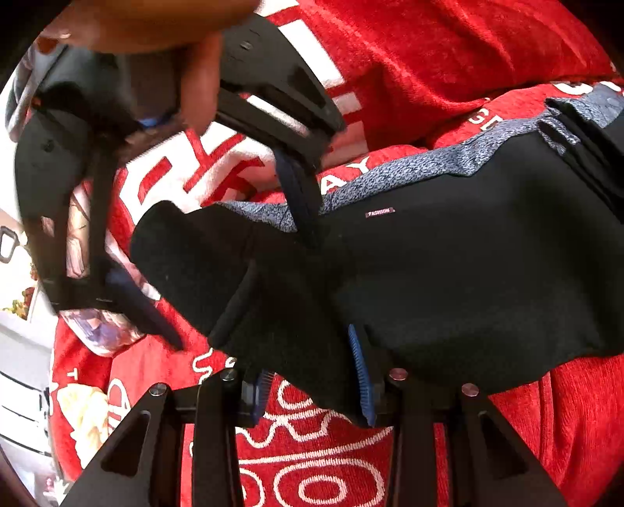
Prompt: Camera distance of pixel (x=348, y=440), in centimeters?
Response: around 12.9 centimetres

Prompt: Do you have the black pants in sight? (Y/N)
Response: Y

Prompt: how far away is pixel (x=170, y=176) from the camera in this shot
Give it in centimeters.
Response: around 25.5 centimetres

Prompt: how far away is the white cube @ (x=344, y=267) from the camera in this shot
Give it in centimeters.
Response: not found

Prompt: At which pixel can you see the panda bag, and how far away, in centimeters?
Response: no panda bag in view

